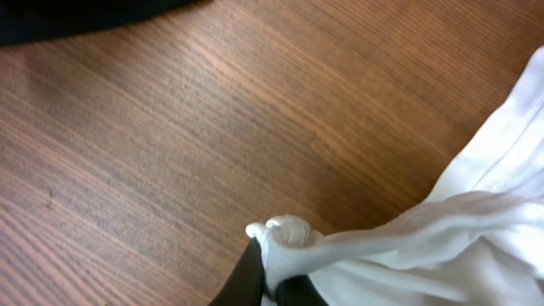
Using depth, how far is the spot at 69,194 from the spot at 130,117? Reply in plain English. -> 5.3cm or so.
Could you estimate how far the spot at 69,194 is from the camera? Reply in plain English. -> About 14.6cm.
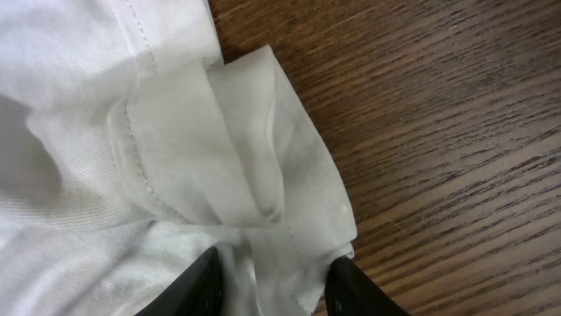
Using depth, how far is the spot at 547,277 from the spot at 147,251? Reply in plain English. -> 13.6cm or so.
Could you estimate how far the spot at 337,143 is from the camera? Reply in plain English. -> About 8.9cm.
